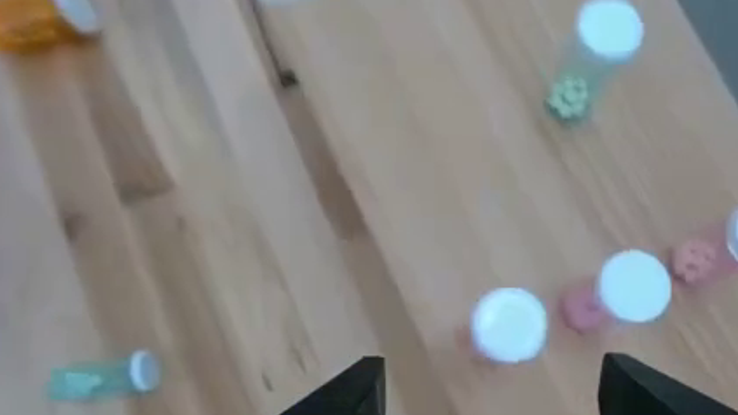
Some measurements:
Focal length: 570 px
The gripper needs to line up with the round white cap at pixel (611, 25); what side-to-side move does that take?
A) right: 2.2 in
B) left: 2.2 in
A
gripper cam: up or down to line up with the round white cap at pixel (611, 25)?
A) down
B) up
B
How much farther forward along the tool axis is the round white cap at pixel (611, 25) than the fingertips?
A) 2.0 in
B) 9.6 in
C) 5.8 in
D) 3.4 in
C
